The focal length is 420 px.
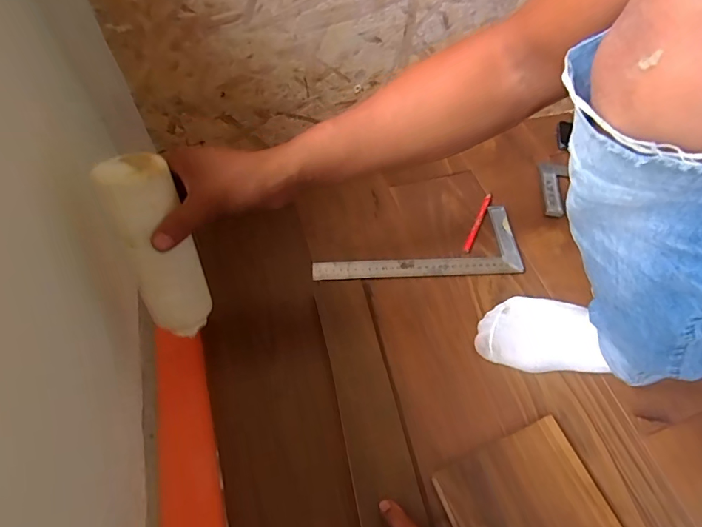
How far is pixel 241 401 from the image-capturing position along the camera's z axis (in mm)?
488

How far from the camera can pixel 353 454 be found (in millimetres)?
440

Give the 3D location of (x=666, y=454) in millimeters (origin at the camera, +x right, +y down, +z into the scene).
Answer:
(362, 218, 463)

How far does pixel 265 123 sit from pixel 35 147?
11.29 inches

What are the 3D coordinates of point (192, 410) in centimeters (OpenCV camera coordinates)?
(-17.6, 16.5, 49.2)

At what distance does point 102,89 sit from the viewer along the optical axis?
530 millimetres

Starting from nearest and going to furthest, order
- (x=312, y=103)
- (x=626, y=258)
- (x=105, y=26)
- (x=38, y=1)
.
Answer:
(x=626, y=258)
(x=38, y=1)
(x=105, y=26)
(x=312, y=103)

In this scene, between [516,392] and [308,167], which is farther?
[516,392]

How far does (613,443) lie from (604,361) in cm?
9.2

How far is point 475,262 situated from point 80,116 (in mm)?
541

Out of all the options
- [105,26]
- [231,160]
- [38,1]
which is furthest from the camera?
[105,26]

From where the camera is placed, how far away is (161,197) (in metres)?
0.39

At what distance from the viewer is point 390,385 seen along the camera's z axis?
488 mm

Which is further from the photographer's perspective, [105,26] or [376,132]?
[105,26]

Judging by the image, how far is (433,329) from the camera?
0.55 metres

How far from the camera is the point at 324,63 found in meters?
0.59

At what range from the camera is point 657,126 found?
0.20 metres

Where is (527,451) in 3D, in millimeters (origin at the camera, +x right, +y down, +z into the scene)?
(192, 203, 448)

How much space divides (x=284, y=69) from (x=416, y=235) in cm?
29.5

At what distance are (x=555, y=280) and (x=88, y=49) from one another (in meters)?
0.65

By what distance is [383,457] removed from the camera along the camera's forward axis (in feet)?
1.45

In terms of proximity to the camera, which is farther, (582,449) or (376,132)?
(582,449)

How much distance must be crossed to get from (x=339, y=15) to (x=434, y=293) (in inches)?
14.96
